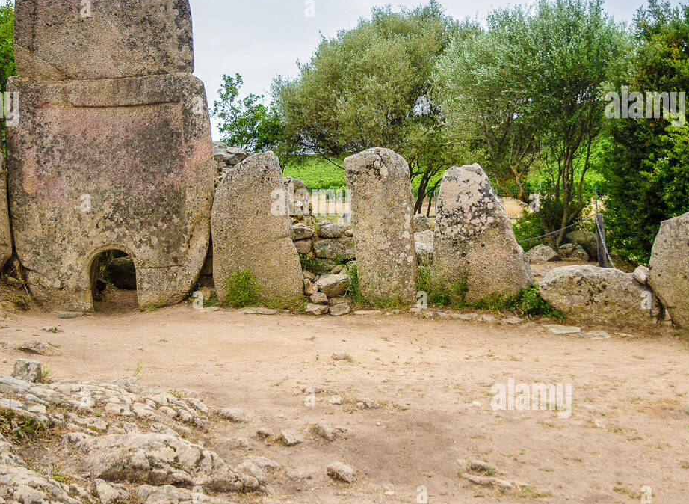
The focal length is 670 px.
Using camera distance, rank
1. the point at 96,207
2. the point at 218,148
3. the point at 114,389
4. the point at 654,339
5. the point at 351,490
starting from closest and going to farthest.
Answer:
the point at 351,490 → the point at 114,389 → the point at 654,339 → the point at 96,207 → the point at 218,148

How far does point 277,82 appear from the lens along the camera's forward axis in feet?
82.1

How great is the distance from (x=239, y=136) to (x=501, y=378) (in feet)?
48.0

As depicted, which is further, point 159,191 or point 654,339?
point 159,191

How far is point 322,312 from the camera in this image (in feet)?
31.7

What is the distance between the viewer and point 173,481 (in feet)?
12.2

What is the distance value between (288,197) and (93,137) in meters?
3.01

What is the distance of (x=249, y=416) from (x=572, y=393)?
2.91 m

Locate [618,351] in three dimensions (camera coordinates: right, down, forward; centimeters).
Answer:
(306, 112, 776)

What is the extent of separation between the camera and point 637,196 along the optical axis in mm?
11909

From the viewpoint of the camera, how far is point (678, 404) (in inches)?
232

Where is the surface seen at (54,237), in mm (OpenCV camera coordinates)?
(-4261, -214, 9725)

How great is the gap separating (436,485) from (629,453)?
62.5 inches

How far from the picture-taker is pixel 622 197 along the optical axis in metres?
12.3

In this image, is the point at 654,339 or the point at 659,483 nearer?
the point at 659,483

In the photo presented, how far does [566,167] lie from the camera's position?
1522 centimetres

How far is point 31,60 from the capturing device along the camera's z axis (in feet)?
31.9

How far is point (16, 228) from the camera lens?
9808 mm

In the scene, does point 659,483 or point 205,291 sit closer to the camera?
point 659,483

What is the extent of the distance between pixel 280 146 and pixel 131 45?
12.9 m

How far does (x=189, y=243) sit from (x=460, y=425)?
5922 millimetres

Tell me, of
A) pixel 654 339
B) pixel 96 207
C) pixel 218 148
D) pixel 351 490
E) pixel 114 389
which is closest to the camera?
pixel 351 490

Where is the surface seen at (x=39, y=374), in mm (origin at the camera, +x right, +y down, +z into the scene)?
(-2382, 953, 5172)
